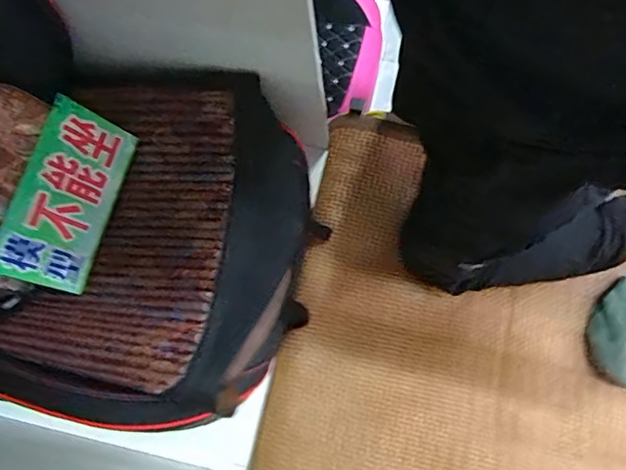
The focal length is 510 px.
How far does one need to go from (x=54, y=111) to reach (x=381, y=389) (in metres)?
0.64

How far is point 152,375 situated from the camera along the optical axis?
644 mm

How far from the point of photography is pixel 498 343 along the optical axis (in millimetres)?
841

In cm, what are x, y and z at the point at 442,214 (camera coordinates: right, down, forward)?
(18.0, -2.8, 69.0)

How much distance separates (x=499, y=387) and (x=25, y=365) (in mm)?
693

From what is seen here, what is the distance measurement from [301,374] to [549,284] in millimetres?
446

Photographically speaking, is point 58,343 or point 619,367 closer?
point 58,343

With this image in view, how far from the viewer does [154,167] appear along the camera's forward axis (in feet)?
2.62

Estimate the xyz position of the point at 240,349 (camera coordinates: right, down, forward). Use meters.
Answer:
(-0.093, 0.151, 0.681)

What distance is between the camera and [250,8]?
2.571 feet

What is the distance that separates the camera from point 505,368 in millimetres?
831

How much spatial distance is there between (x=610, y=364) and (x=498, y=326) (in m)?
0.18

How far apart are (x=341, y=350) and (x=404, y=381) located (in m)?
0.12

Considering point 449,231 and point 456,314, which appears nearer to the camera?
point 449,231

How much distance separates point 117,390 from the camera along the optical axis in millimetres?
643

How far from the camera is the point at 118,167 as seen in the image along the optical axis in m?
0.79

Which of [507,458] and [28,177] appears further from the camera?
[507,458]

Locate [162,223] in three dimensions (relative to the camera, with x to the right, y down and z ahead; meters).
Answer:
(-0.220, -0.017, 0.775)

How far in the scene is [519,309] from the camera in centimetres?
84.6

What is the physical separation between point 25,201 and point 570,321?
0.84m

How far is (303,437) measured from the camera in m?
0.81
